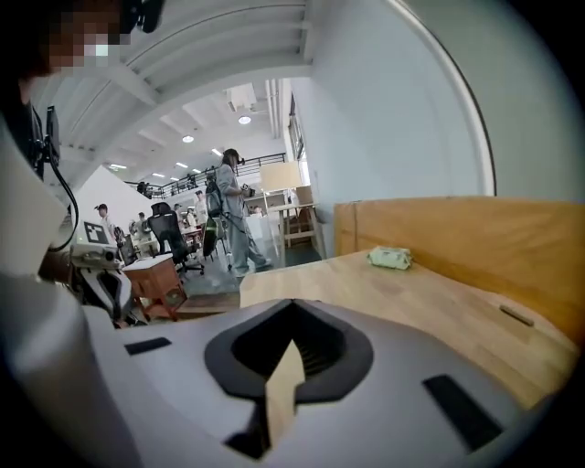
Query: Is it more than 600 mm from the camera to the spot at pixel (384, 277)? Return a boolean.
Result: false
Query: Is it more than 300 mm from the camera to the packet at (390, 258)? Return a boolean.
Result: true
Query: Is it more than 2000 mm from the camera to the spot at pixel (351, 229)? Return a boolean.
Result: false
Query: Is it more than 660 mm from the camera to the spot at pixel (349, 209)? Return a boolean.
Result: true
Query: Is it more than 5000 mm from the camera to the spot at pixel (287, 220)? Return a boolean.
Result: false
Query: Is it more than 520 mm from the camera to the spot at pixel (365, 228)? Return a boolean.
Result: true
